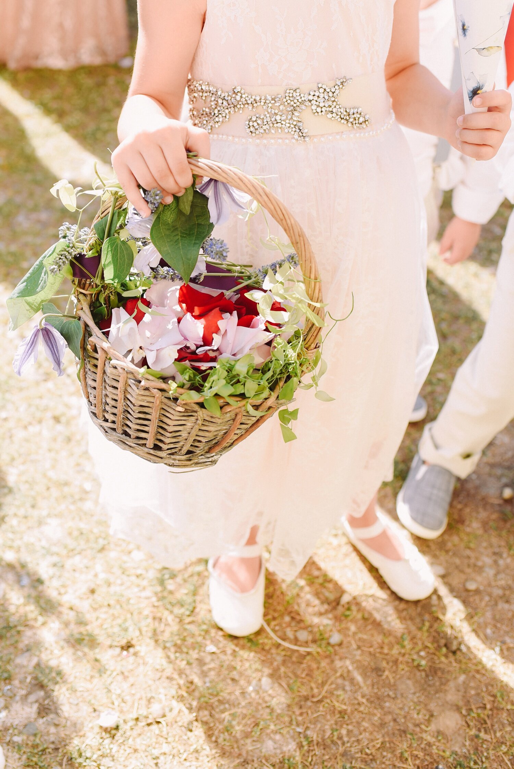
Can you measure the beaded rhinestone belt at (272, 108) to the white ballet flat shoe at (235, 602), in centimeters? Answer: 66.7 cm.
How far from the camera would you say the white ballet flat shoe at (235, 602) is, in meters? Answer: 1.270 m.
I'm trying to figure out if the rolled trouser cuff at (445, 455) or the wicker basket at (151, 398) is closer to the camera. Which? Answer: The wicker basket.
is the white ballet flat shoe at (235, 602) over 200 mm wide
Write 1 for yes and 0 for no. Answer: 0
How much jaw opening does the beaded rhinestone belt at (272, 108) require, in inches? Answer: 1.6 in.
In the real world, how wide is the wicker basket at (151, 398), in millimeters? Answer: 272 mm.
